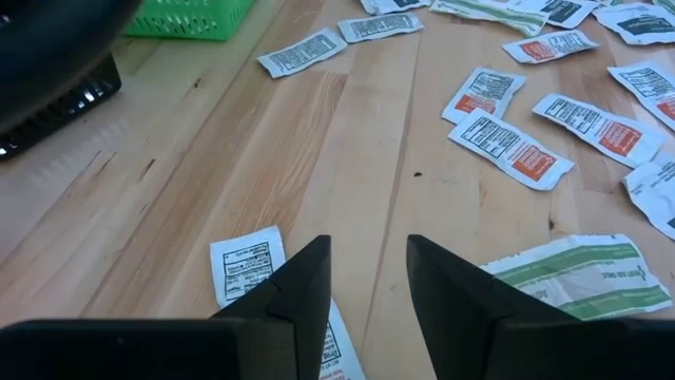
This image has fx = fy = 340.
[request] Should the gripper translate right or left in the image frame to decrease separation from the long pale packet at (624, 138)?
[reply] right
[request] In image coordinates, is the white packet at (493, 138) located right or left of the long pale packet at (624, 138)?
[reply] left
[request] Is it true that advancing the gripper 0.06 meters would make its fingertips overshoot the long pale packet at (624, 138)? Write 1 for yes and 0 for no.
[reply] 0
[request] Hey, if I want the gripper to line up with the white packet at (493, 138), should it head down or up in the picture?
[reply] up
